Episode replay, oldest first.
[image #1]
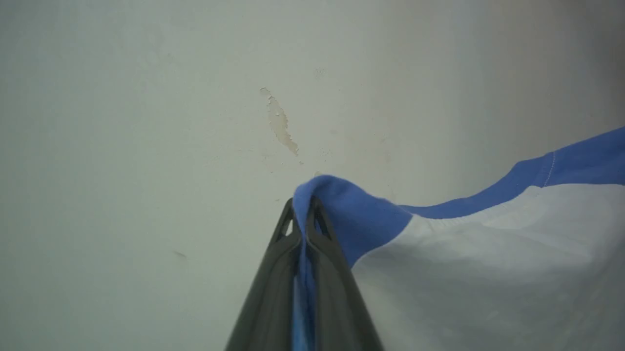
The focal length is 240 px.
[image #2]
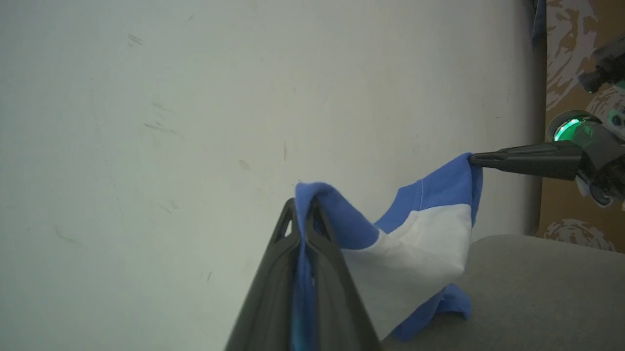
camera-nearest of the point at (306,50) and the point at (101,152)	point at (101,152)
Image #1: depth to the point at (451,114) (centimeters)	39.4
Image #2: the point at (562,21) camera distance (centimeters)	67.0
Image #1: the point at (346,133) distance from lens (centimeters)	35.3
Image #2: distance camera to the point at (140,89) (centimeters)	24.6
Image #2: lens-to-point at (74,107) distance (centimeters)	22.0
